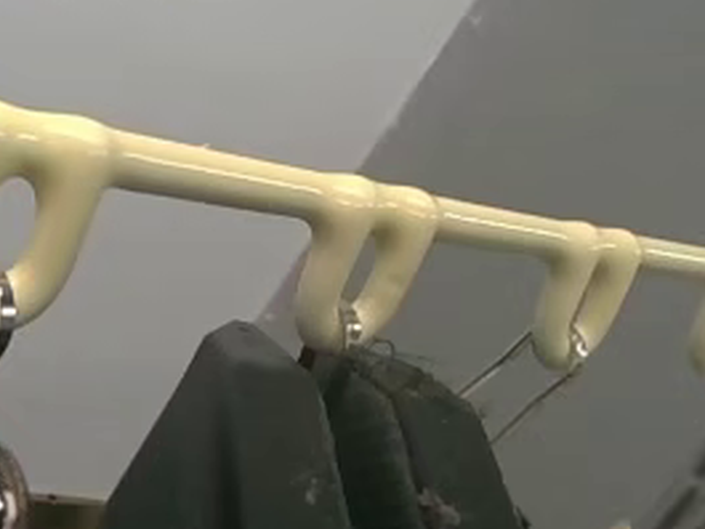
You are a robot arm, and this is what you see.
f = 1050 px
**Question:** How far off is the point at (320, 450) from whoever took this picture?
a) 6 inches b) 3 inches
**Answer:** b

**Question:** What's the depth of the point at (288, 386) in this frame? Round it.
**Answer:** 3 inches

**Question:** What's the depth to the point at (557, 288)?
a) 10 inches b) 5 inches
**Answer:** b

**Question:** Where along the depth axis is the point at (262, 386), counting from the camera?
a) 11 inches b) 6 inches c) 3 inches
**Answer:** c

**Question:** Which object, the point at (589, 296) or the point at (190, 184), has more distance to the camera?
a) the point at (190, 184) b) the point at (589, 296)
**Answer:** b

